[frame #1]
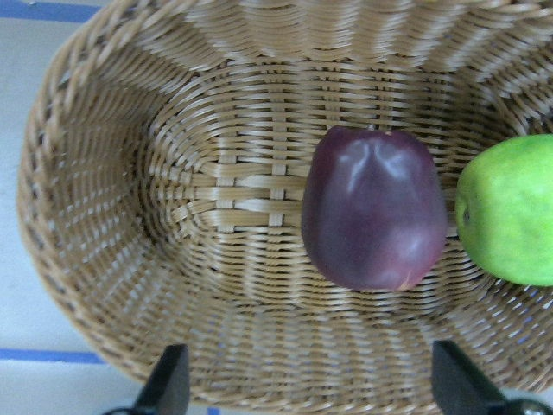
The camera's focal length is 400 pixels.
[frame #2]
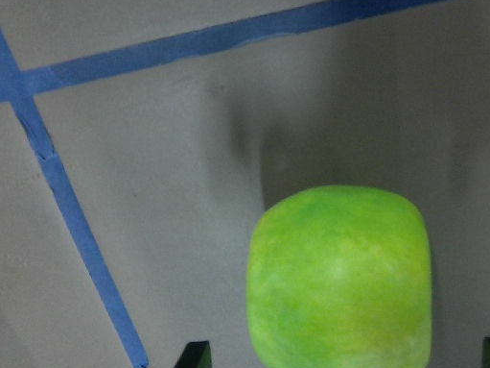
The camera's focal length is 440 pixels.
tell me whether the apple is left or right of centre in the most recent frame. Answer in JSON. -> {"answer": "right"}
